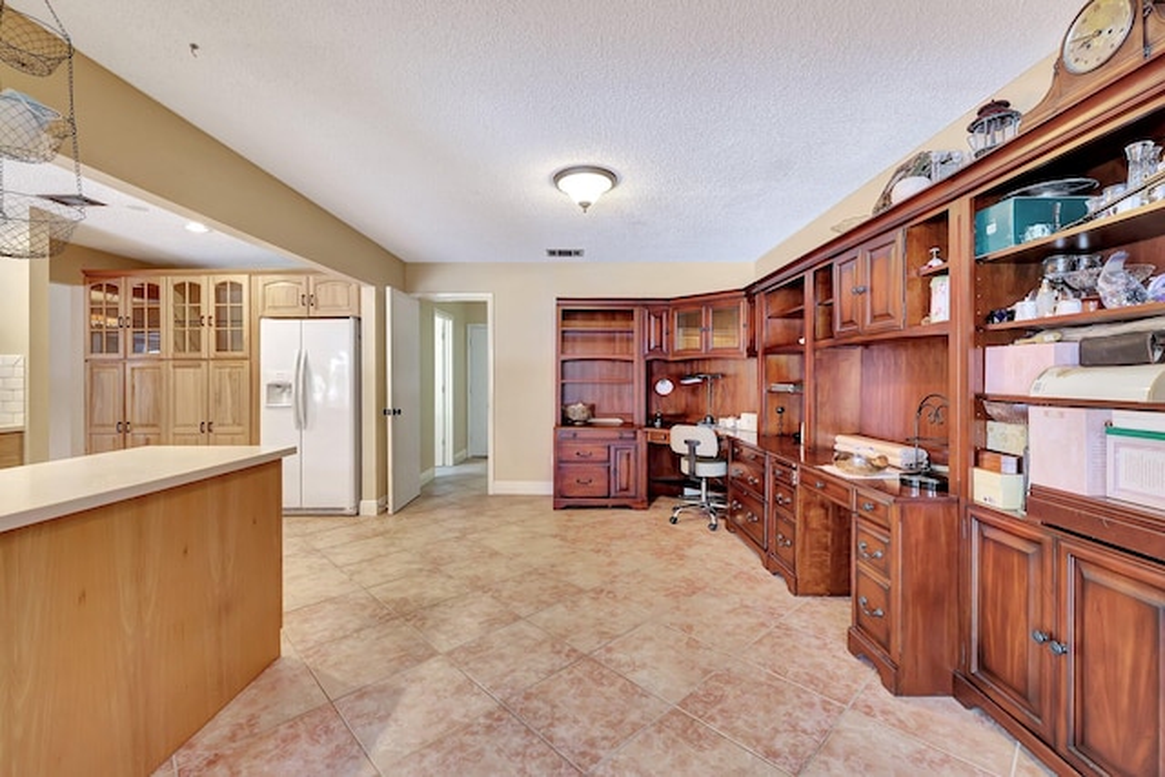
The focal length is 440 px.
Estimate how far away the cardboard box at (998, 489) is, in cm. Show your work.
Opposite edges: (971, 489), (1025, 489)
True size ≈ 20.0 cm
Apparent size = 1025 - 971 = 54 px
Depth = focal length · true size / apparent size = 440 · 20.0 / 54 = 163.0 cm
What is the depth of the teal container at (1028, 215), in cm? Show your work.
Opposite edges: (974, 237), (1089, 197)
True size ≈ 42.9 cm
Apparent size = √((1089 - 974)² + (237 - 197)²) = 122 px
Depth = focal length · true size / apparent size = 440 · 42.9 / 122 = 154.7 cm
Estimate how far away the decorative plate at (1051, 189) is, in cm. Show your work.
Opposite edges: (1007, 193), (1096, 188)
True size ≈ 31.4 cm
Apparent size = √((1096 - 1007)² + (193 - 188)²) = 89 px
Depth = focal length · true size / apparent size = 440 · 31.4 / 89 = 155.2 cm
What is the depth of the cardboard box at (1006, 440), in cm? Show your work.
Opposite edges: (985, 437), (1027, 437)
True size ≈ 15.6 cm
Apparent size = 1027 - 985 = 42 px
Depth = focal length · true size / apparent size = 440 · 15.6 / 42 = 163.4 cm
